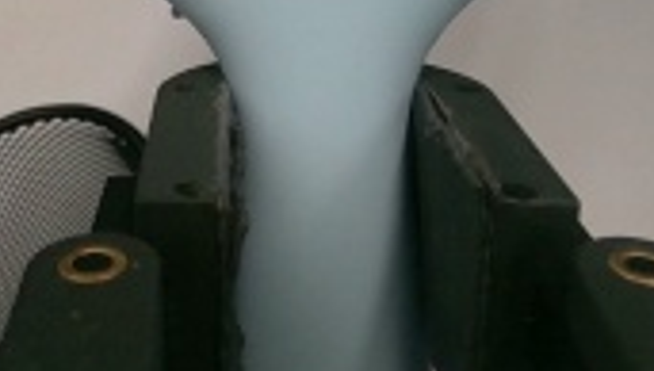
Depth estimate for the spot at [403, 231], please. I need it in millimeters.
In camera coordinates, the spot at [403, 231] has a depth of 98 millimeters.

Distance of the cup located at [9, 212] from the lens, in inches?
The estimated depth of the cup located at [9, 212] from the camera is 10.7 inches.

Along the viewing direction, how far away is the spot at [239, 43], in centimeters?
The spot at [239, 43] is at a depth of 9.3 centimeters.

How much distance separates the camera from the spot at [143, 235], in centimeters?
The range from the camera to the spot at [143, 235] is 7.5 centimeters.

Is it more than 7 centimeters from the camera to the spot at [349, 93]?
Yes.

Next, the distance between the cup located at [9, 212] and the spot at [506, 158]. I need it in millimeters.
The real-world distance between the cup located at [9, 212] and the spot at [506, 158] is approximately 226 millimeters.

